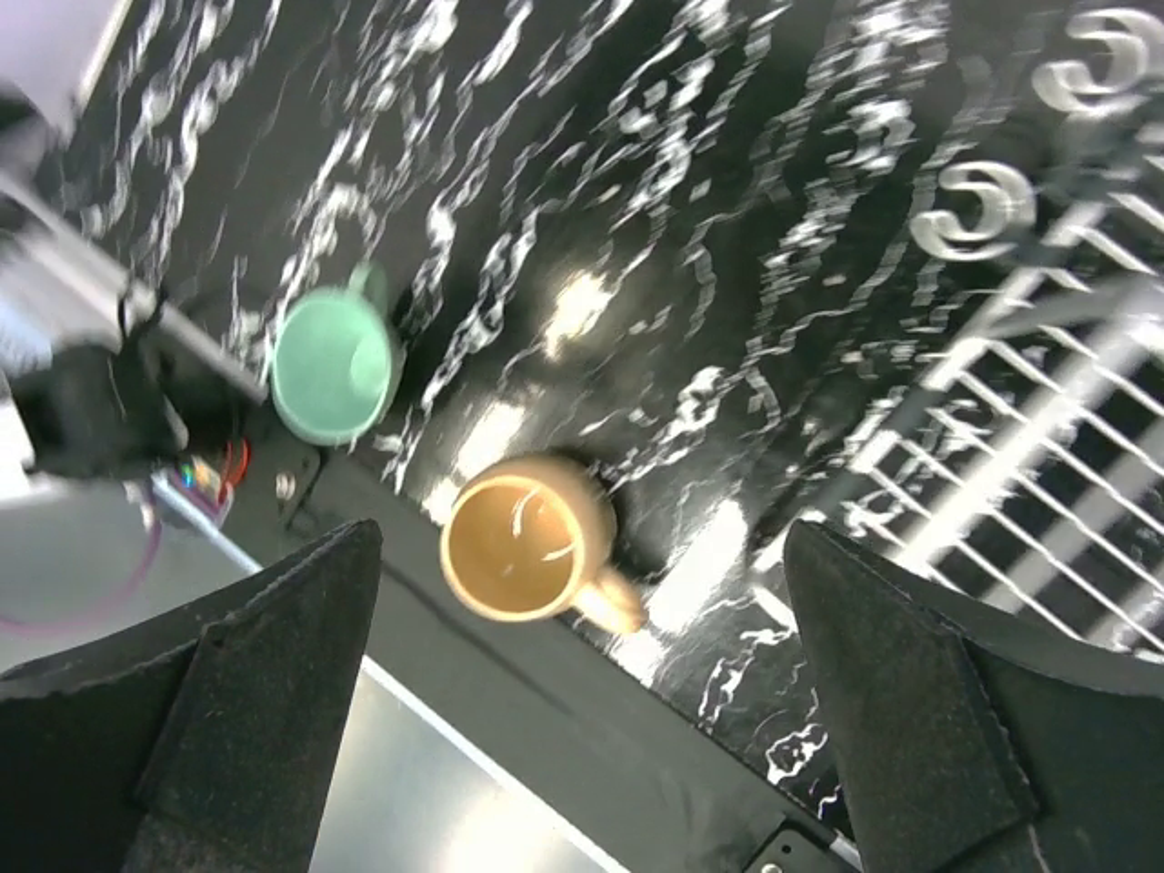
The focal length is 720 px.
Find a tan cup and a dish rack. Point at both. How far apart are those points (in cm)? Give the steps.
Tan cup: pixel (528, 537), depth ≈ 48.1 cm
Dish rack: pixel (1008, 481), depth ≈ 42.7 cm
Difference in the image plane ≈ 29.7 cm
Depth difference = 48.1 - 42.7 = 5.4 cm
Total distance = √(difference in the image plane² + depth difference²) = √(29.7² + 5.4²) = 30.2 cm
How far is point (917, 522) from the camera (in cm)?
44.1
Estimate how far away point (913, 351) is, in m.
0.43
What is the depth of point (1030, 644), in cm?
8.1
